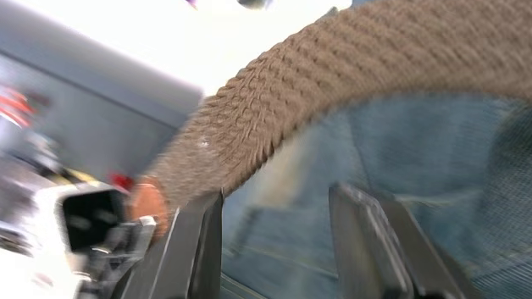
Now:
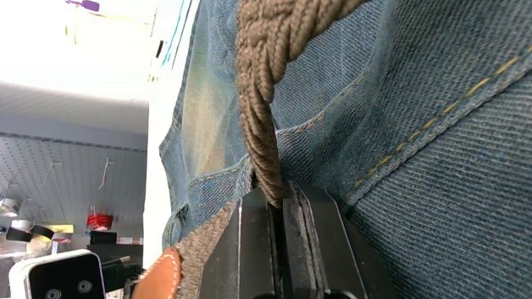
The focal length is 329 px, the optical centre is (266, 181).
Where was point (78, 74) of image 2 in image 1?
[148, 47]
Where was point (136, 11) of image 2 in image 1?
[221, 11]
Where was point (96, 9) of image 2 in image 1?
[188, 0]
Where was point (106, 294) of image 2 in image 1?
hidden
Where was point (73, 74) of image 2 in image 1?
[144, 47]
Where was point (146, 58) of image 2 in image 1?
[216, 54]
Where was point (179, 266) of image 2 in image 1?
moved
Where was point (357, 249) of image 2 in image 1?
on the gripper
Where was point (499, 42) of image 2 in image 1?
out of view
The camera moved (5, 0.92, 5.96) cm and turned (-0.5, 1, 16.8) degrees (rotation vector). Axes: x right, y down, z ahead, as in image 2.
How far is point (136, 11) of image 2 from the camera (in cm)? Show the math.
In image 1: (221, 11)
Lens distortion: small
Corrected for the turn = (221, 11) rotated by (0.5, -1, -16.8) degrees = (167, 28)
Disparity in x = 167 - 136 = 31 px
Pixels from centre = 167 - 266 = -99 px
Depth = (focal length * move right - pixels from centre * move ahead) / disparity = (329 * 5 - (-99) * 5.96) / 31 = (1645 - (-590.04)) / 31 = 2235.04 / 31 = 72.1 cm
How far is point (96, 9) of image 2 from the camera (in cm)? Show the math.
In image 1: (188, 0)
Lens distortion: small
Corrected for the turn = (188, 0) rotated by (0.5, -1, -16.8) degrees = (132, 27)
Disparity in x = 132 - 96 = 36 px
Pixels from centre = 132 - 266 = -134 px
Depth = (focal length * move right - pixels from centre * move ahead) / disparity = (329 * 5 - (-134) * 5.96) / 36 = (1645 - (-798.64)) / 36 = 2443.64 / 36 = 67.9 cm
